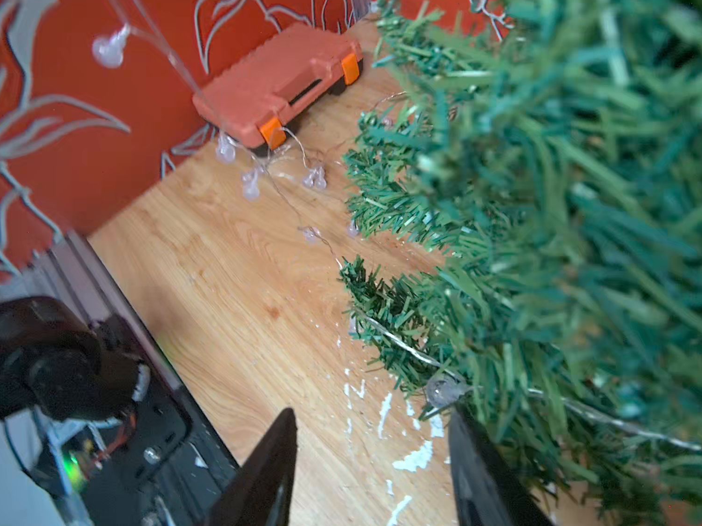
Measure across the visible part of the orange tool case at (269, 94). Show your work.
Actual size ≈ 27.1 cm
Endpoints: (223, 130), (345, 36)
Apparent size = √((345 - 223)² + (130 - 36)²) = 154 px
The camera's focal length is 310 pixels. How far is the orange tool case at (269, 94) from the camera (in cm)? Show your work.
Depth = focal length × actual size / apparent size = 310 × 27.1 / 154 = 54.6 cm
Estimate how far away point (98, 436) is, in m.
0.33
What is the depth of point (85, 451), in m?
0.33
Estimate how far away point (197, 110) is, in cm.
58.1
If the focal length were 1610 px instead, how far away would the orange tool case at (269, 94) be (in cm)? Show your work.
Depth = focal length × actual size / apparent size = 1610 × 27.1 / 154 = 283.3 cm
